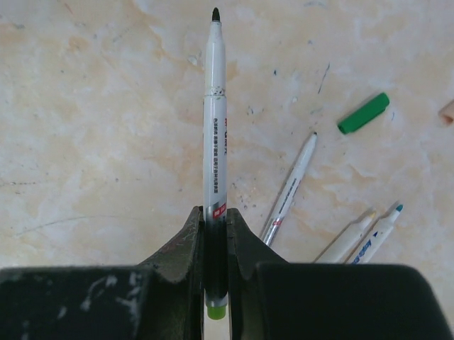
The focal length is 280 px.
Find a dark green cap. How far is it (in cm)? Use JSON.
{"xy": [376, 106], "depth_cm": 21.4}
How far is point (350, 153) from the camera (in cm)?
22.8
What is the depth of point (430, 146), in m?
0.231
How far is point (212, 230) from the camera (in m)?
0.109
